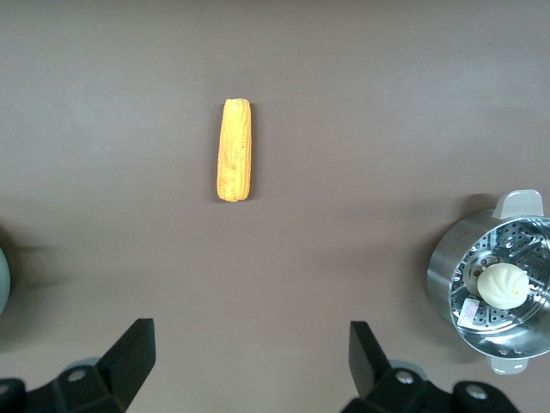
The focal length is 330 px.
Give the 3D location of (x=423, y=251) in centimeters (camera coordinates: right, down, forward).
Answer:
(25.6, 7.7, 58.1)

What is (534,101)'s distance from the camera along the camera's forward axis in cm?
54.0

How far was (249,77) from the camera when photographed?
519mm

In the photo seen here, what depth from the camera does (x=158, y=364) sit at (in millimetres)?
604

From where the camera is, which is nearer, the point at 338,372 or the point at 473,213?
the point at 473,213

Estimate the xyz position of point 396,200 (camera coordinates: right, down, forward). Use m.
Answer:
(0.202, -0.012, 0.563)

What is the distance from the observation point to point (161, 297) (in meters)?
0.580

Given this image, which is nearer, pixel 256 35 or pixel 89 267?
pixel 256 35

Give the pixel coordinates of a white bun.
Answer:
(501,284)

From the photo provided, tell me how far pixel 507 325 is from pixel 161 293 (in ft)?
1.995

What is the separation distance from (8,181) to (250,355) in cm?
50.4

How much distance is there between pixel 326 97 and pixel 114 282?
0.474m

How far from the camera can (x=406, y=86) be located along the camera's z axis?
0.529m

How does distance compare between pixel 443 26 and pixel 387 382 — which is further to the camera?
pixel 443 26

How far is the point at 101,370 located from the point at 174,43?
50.8 cm

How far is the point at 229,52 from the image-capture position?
1.677ft

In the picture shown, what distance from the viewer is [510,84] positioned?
534mm

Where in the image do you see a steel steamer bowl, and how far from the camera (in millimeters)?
[447, 275], 525 millimeters

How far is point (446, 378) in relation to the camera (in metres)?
0.629
